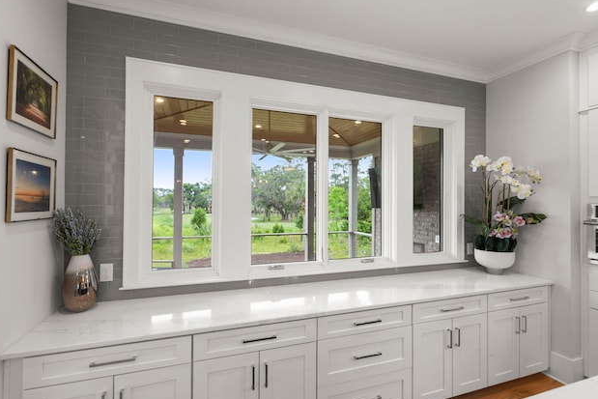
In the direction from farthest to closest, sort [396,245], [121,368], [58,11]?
[396,245], [58,11], [121,368]

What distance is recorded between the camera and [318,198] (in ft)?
9.16

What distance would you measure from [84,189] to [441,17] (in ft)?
8.88

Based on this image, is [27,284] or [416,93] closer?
[27,284]

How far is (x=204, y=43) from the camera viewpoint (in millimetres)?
2371

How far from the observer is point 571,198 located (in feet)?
8.82

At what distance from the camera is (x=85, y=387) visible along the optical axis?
157 centimetres

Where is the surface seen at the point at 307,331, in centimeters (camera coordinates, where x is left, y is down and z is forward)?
(-5, 80, 199)

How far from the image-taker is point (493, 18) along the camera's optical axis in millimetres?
2423

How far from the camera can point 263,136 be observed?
2.66 metres

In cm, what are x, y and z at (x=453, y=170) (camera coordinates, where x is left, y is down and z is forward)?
(-151, -28, 325)

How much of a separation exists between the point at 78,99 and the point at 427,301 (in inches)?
105

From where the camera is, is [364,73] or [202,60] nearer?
[202,60]

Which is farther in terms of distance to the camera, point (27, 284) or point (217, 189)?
point (217, 189)

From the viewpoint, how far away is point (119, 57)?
7.13ft

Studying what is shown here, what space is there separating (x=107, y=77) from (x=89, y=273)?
124 cm

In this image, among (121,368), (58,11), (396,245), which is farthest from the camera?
(396,245)

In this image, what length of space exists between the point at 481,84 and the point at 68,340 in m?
3.93

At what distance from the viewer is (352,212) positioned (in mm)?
2978

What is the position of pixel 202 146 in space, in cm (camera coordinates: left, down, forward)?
(72, -40, 247)

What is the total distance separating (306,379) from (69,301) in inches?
57.2

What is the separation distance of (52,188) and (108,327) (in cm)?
85

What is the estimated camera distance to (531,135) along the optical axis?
299 cm
